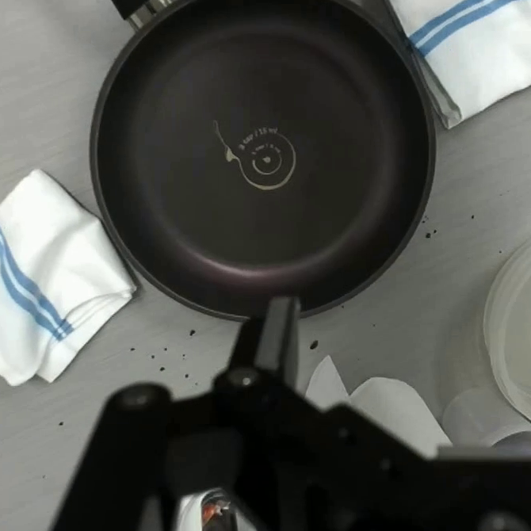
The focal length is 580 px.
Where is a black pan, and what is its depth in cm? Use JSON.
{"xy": [265, 139], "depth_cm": 56.5}
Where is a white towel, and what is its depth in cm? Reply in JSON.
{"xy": [29, 283], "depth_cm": 54.9}
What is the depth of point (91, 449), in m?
0.093
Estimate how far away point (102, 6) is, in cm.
50.5
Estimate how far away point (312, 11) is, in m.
0.519
